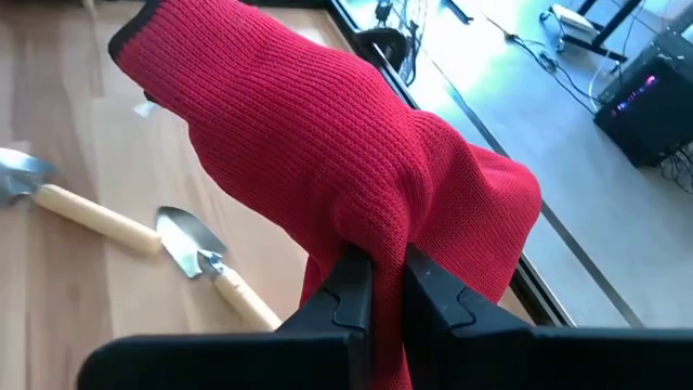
How much farther into the scene does the spot at pixel (648, 174) lie than the spot at pixel (299, 264), in centimeters? 201.4 centimetres
How much farther into the scene does the spot at pixel (562, 39) lie than the spot at pixel (225, 20), in centimeters? 293.8 centimetres
How much farther into the scene does the spot at pixel (214, 249) lie than the red glove at pixel (378, 234), in centimeters? 18.1 centimetres
How much farther into the scene does the spot at pixel (574, 220) lie than the spot at pixel (390, 351), in centimeters? 175.9 centimetres
Using depth, how far is the spot at pixel (574, 220) from the red glove at pixel (378, 234), in centimeters? 211.2 centimetres
What is the distance between the spot at pixel (648, 174) and the spot at pixel (299, 264), measured point to point, in centimeters? 284.4 centimetres
